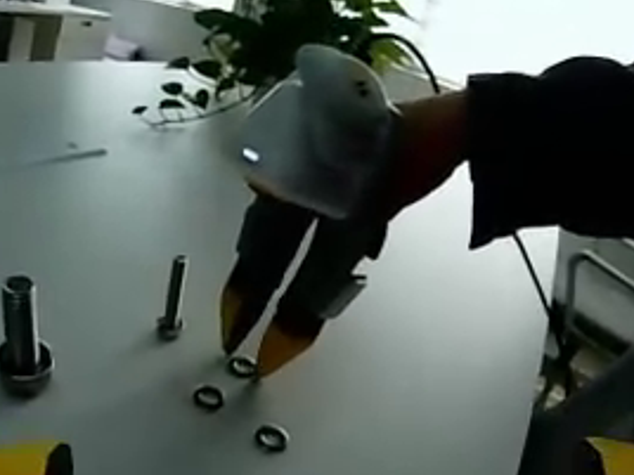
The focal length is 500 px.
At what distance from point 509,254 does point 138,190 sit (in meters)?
0.552

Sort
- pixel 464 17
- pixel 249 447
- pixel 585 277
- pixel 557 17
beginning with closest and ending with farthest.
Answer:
1. pixel 249 447
2. pixel 585 277
3. pixel 557 17
4. pixel 464 17

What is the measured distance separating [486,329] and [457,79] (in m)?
2.117

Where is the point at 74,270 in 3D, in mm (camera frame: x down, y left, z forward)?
(27, 193, 365)

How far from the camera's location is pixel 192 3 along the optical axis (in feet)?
10.123

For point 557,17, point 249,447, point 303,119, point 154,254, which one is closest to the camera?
point 303,119

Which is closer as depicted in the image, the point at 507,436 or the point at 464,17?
the point at 507,436

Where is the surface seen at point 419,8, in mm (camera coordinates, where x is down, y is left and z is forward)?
(-1182, -535, 2356)

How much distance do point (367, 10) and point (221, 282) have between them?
70.6 cm

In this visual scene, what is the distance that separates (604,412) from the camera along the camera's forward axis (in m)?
0.302

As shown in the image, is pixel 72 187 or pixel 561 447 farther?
pixel 72 187

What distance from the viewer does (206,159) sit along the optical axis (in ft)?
2.380

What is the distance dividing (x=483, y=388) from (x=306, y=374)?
0.156 meters

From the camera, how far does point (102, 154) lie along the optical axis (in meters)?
0.619

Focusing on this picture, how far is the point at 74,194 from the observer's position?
19.23 inches

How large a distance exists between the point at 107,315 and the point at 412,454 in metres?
0.230

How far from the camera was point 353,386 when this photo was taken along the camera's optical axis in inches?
13.72

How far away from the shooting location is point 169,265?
1.373ft

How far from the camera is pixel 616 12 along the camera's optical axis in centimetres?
188.3

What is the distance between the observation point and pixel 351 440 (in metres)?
0.296

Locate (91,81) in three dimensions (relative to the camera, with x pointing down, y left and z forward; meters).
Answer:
(-0.337, 0.486, 0.966)

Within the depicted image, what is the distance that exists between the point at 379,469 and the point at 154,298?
208 millimetres

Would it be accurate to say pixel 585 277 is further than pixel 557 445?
Yes
